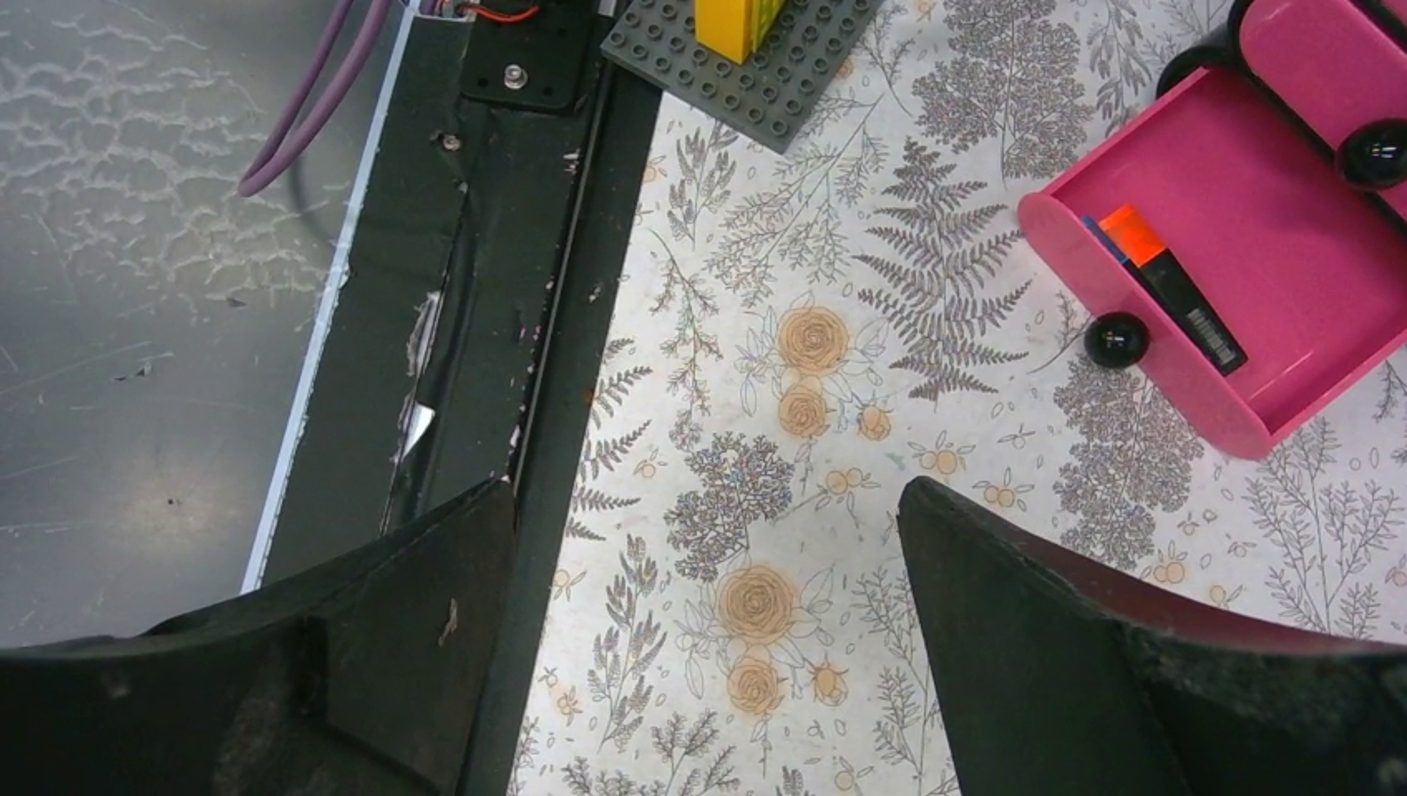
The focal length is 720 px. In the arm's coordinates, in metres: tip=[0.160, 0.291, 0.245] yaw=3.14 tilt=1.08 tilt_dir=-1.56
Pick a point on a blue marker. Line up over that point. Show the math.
Blue marker: at (1105, 237)
Where the gripper would land: (719, 530)
Offset right in the image ≈ 0.206 m
Offset up in the image ≈ 0.150 m
Image right, in the arm's axes = (cos(yaw), sin(yaw)) = (cos(3.14), sin(3.14)) = (-1.000, 0.002)
Image up, in the arm's axes = (-sin(yaw), cos(yaw)) = (-0.002, -1.000)
Move = offset right × image right + offset up × image up = 0.206 × (-1.000, 0.002) + 0.150 × (-0.002, -1.000) = (-0.206, -0.150) m
New position = tip + move = (0.160, 0.291) + (-0.206, -0.150) = (-0.046, 0.141) m
Length of the move = √((-0.206)² + (-0.150)²) = 0.255 m
Already lined up (within 0.02 m)? 0.255 ≥ 0.02, so no
